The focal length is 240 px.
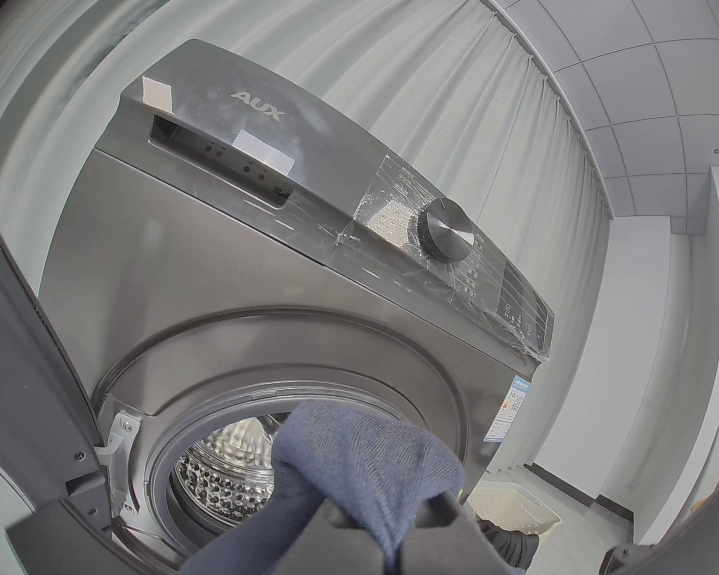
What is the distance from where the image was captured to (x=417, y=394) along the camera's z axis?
234 mm

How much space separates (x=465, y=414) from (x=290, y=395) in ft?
0.71

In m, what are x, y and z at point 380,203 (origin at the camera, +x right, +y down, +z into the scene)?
(0.016, -0.067, 0.187)

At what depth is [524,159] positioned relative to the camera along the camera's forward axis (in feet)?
3.53

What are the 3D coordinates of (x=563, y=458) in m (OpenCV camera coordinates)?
(1.734, 1.454, 1.293)

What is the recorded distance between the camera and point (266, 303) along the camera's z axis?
6.71 inches

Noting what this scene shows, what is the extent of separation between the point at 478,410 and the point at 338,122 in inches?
13.92

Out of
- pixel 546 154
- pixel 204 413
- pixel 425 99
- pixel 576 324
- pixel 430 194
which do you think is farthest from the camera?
pixel 576 324

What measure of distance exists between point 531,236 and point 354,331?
4.403 feet

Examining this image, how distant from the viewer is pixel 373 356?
21.2cm

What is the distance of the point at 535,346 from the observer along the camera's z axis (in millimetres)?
285

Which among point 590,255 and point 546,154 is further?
point 590,255

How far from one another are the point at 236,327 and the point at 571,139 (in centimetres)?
252.7

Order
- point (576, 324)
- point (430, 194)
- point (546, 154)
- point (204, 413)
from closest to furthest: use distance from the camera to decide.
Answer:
point (204, 413), point (430, 194), point (546, 154), point (576, 324)

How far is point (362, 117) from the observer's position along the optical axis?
739mm

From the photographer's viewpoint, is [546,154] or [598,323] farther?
[598,323]

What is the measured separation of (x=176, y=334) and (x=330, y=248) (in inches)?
5.16

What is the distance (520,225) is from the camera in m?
1.07

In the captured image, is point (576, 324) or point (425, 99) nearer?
point (425, 99)

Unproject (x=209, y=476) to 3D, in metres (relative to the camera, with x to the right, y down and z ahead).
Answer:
(-0.316, 0.368, 0.355)

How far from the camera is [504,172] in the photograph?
1.01 metres

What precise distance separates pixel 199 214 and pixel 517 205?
1.34m

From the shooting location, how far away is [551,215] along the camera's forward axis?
1195mm
